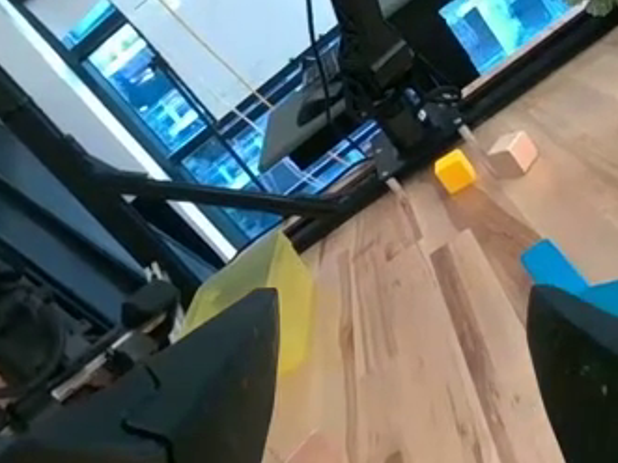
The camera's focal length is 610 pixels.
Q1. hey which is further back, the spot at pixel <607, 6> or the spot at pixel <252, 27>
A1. The spot at pixel <252, 27>

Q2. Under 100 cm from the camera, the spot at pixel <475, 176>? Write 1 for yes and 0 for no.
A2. 1

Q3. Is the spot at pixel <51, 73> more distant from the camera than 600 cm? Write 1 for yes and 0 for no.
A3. 0

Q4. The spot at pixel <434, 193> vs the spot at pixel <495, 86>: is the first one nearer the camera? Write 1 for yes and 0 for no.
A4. 1

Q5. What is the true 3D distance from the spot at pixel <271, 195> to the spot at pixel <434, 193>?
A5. 22.0 cm

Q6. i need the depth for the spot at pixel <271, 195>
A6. 77.2 cm

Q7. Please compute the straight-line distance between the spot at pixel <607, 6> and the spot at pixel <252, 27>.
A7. 296.3 cm

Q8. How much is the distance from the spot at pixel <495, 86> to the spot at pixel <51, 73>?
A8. 332.9 cm

